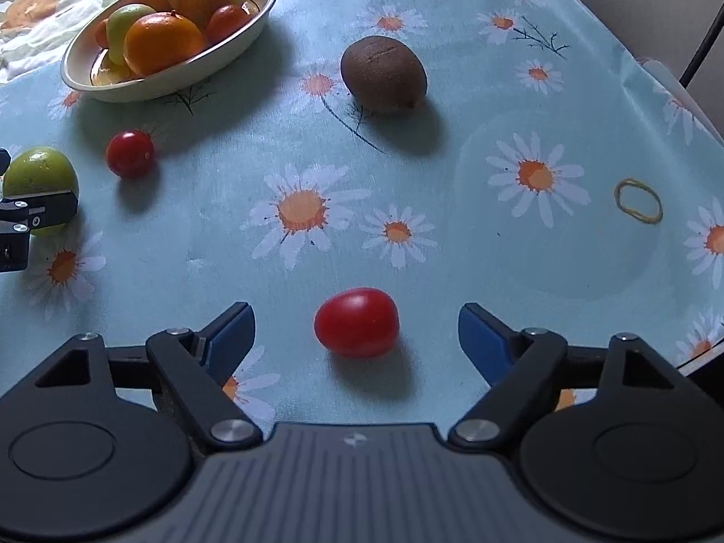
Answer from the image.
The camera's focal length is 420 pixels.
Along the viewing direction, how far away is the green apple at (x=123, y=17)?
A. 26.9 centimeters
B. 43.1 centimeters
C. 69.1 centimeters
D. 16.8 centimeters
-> A. 26.9 centimeters
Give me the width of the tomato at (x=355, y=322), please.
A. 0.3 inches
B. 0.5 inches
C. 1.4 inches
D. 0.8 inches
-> C. 1.4 inches
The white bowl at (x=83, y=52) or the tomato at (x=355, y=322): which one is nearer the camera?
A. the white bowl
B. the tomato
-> B. the tomato
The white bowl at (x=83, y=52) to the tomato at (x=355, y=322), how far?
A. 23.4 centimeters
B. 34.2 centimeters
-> B. 34.2 centimeters
